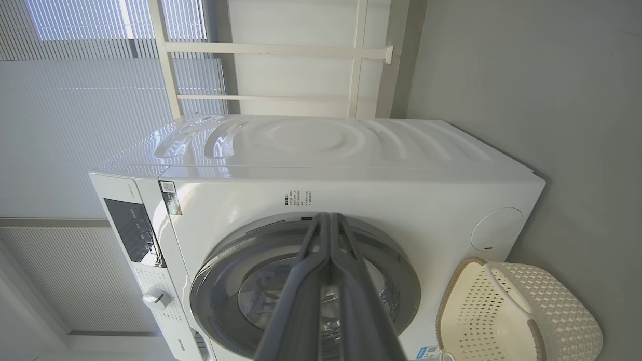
- sensor-to-surface at (254,176) distance: 16.7 inches
- point-to-point distance the surface at (463,154)–the surface at (254,176): 16.5 inches
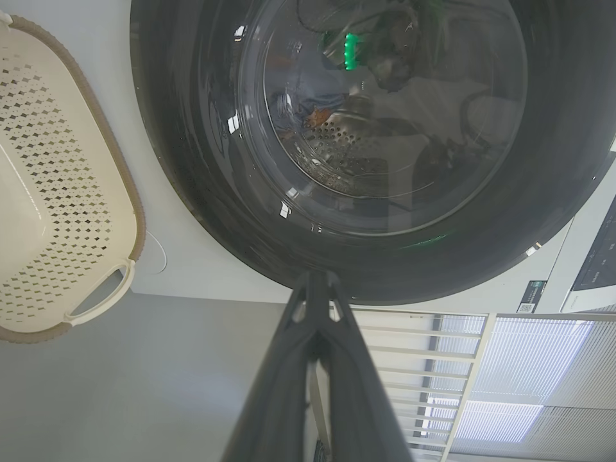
- sensor-to-surface at (88,276) distance: 15.9 inches
- point-to-point distance the surface at (495,163)–the surface at (238,127): 11.3 inches
